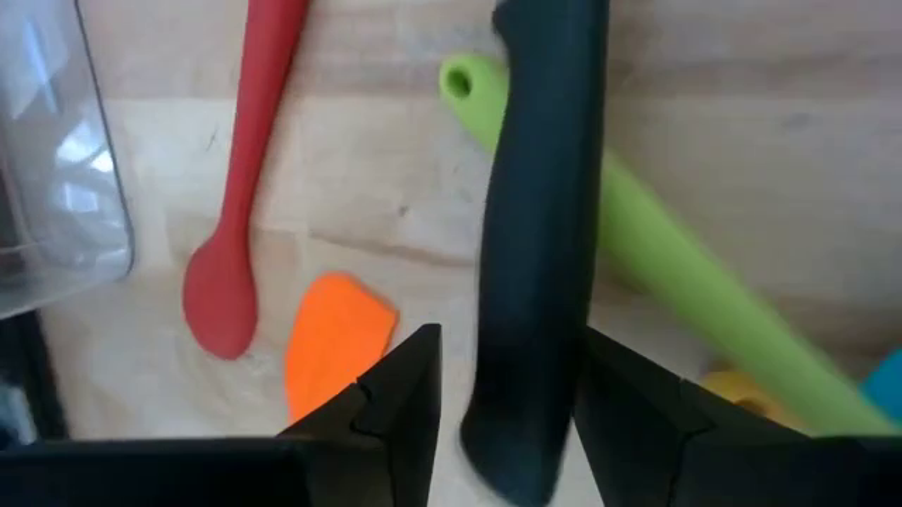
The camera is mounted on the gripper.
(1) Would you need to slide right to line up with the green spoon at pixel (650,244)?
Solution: yes
